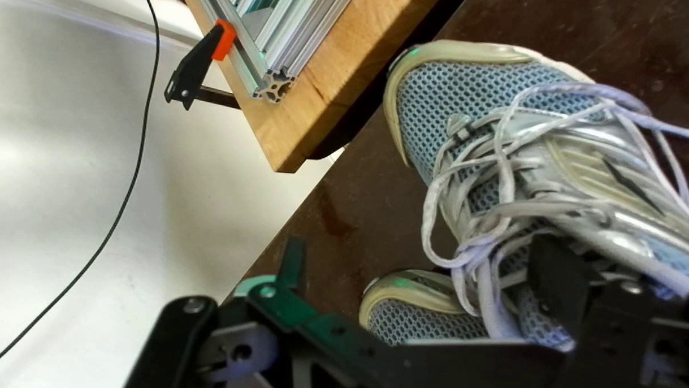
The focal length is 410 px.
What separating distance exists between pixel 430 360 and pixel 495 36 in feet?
0.819

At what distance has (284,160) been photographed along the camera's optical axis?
443mm

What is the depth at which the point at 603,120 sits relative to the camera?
178 mm

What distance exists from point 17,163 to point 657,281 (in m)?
0.824

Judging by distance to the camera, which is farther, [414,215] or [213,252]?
[213,252]

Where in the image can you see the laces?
[501, 189]

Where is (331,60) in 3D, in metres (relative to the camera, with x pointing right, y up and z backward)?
(-0.012, 0.127, -0.394)

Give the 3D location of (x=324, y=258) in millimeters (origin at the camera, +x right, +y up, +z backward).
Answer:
(-19, -59, -380)

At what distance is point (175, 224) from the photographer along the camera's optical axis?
2.551ft

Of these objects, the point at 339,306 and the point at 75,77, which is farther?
the point at 75,77

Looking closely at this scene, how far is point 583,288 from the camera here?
0.411 ft

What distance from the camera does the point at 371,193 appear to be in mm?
345

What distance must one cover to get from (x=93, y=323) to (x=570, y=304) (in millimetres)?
621

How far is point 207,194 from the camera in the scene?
887 mm

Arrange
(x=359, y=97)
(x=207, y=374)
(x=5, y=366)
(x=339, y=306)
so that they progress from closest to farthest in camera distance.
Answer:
(x=207, y=374) → (x=339, y=306) → (x=359, y=97) → (x=5, y=366)

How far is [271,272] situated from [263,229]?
1.647 feet

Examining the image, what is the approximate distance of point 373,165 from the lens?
34.3 cm

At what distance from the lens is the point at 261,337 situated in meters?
0.112
